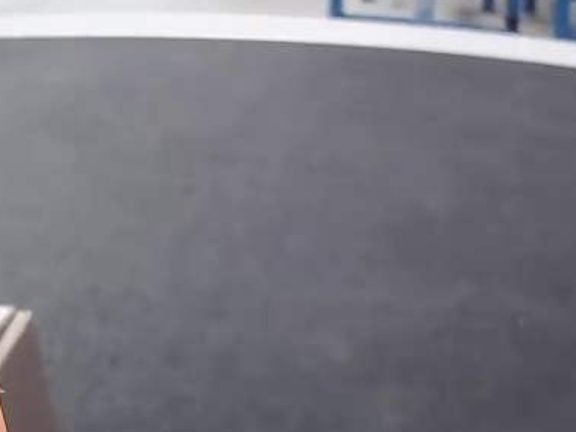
* **viewer distance to the surface at x=147, y=391 (cm):** 40
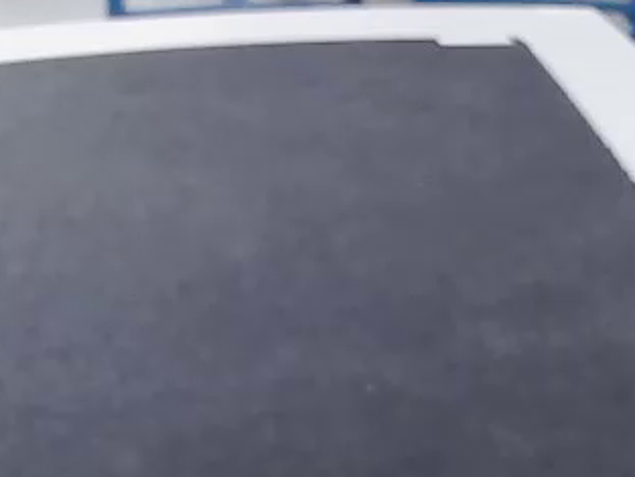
* **viewer distance to the black rough-textured mat located at x=224, y=289 (cm):** 55
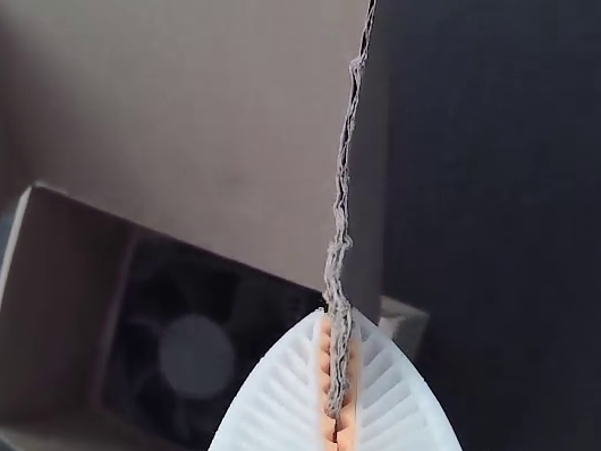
* **viewer distance to the fan located at x=192, y=352 (cm):** 31
